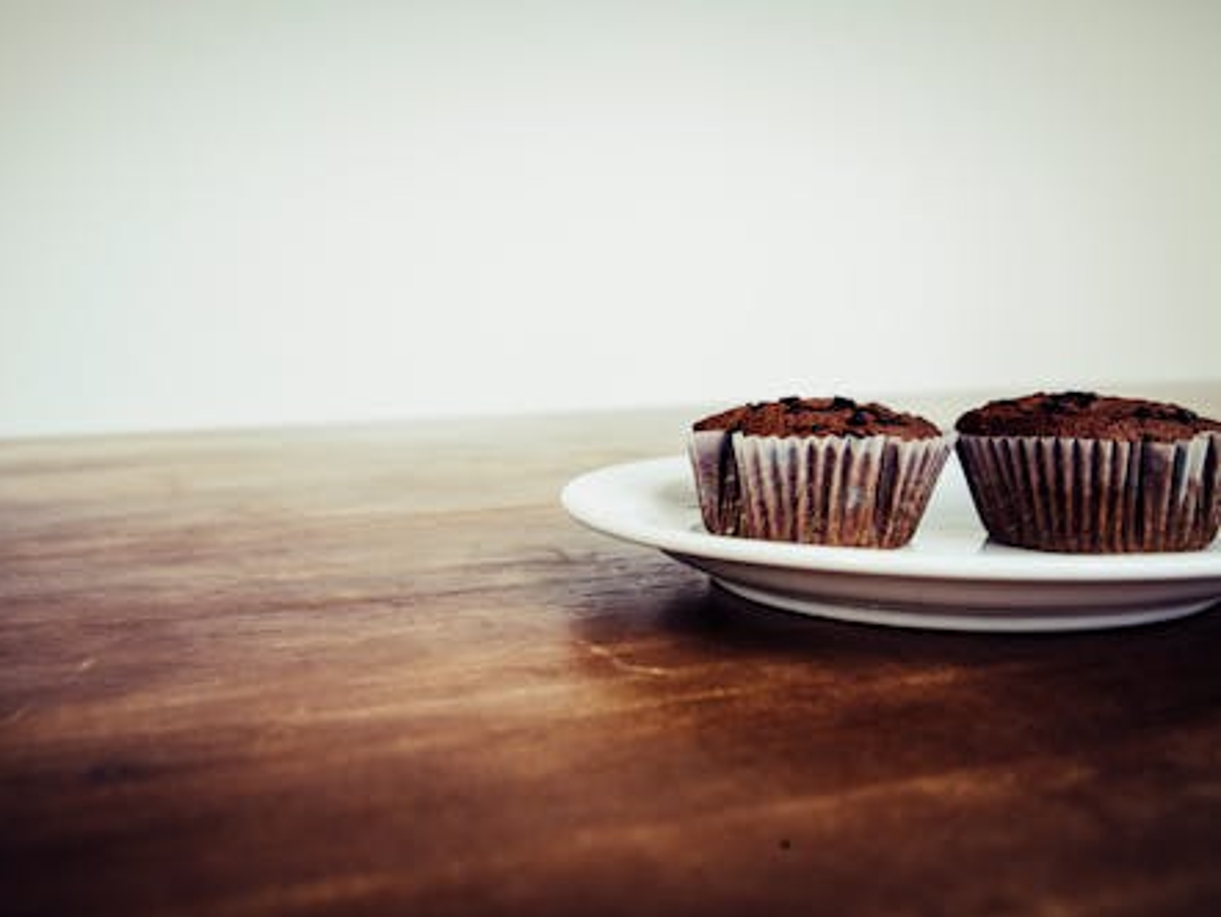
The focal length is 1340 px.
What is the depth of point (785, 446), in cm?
35.9
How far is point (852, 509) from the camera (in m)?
0.364
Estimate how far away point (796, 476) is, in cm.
36.2
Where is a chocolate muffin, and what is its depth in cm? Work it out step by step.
Position in the image: (816, 470)
Edges: (694, 468), (937, 473)
Size in pixels = √((937 − 694)² + (473 − 468)²) = 243 px
Actual size ≈ 6.6 cm
Distance from the camera = focal length × actual size / size in pixels = 1340 × 6.6 / 243 = 36.4 cm
